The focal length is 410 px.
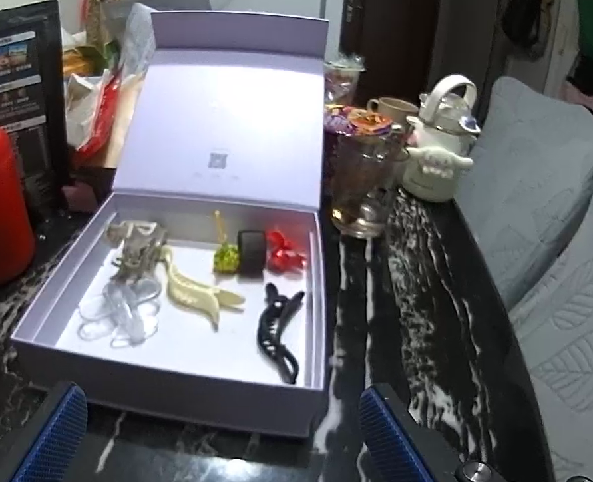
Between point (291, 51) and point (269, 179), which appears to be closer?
point (269, 179)

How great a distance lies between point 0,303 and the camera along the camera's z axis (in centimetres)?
32.3

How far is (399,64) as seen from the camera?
3.545 metres

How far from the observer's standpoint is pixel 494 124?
2.833ft

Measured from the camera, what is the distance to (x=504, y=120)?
2.736 feet

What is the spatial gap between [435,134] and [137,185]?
40.7 cm

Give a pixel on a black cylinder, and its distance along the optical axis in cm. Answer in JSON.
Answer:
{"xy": [251, 250], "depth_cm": 39.0}

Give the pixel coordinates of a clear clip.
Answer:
(119, 319)

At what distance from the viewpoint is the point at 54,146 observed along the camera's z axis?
412 mm

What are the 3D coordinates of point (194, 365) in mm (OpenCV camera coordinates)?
(-80, 99, 308)

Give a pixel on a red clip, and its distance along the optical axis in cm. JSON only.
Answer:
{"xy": [284, 250], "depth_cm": 42.0}

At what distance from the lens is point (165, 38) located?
0.471 metres

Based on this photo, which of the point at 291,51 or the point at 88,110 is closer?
the point at 88,110

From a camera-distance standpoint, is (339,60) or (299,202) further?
(339,60)

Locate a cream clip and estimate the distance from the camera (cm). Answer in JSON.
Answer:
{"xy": [198, 301], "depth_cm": 35.5}

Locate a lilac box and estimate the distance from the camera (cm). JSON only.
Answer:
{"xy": [166, 391], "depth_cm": 24.7}

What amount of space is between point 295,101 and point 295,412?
34.7 centimetres

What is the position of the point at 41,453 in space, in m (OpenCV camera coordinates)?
(-0.057, 0.049, 0.072)

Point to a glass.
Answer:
(361, 189)

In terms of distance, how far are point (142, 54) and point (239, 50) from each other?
0.170 m

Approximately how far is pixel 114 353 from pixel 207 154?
0.762ft

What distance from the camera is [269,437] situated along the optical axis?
269 mm

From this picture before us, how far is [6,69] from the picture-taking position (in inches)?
13.31
